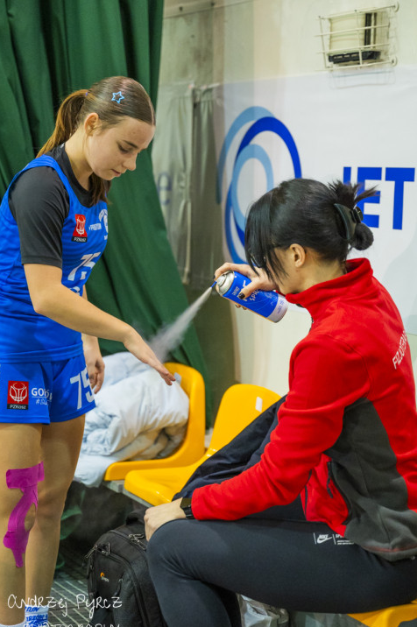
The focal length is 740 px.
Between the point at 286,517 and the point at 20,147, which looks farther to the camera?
the point at 20,147

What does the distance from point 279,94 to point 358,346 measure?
1738mm

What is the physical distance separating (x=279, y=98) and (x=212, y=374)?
4.12 feet

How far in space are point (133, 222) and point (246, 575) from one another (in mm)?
1793

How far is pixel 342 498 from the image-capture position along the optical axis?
1468mm

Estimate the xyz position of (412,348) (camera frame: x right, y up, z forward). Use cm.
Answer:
(67, -12, 245)

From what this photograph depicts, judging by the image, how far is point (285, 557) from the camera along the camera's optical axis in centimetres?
146

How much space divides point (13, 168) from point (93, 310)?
112 cm

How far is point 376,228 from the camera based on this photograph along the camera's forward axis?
250 centimetres

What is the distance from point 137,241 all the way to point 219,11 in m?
1.07

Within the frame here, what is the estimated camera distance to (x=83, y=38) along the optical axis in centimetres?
274

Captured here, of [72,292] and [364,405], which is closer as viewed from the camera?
[364,405]

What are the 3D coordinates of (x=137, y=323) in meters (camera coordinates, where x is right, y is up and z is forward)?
(-0.29, -0.04, 3.07)

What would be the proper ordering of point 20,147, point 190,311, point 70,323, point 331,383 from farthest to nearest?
1. point 190,311
2. point 20,147
3. point 70,323
4. point 331,383

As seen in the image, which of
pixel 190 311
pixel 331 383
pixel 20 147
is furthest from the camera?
pixel 190 311

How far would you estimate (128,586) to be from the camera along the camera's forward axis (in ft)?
6.21

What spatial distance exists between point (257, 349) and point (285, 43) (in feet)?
4.02

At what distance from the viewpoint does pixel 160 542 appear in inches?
60.9

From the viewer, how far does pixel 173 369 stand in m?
3.09

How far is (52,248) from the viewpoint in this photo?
1.73 m

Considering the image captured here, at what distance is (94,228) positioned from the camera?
1912 mm

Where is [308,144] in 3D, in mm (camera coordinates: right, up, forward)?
(370, 625, 2737)
